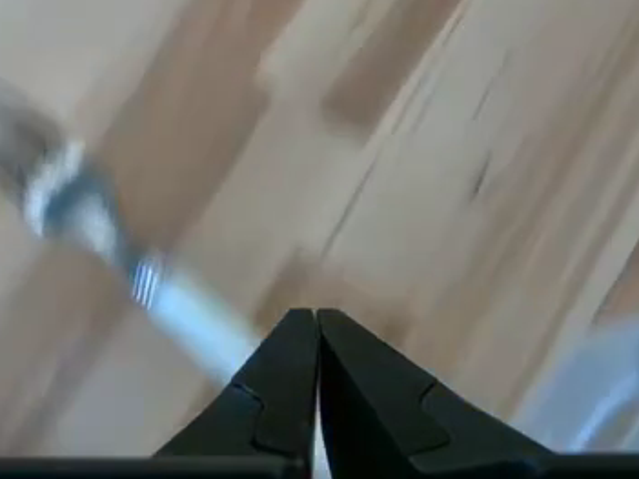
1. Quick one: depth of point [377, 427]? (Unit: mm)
I'd say 69 millimetres.
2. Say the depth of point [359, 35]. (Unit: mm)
Its depth is about 192 millimetres.
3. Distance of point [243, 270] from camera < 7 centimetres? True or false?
false
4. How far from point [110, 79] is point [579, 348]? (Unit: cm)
Around 16.8 centimetres.
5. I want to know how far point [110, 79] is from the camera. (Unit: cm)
Depth: 18.6 centimetres.
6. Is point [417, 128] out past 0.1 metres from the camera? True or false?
true
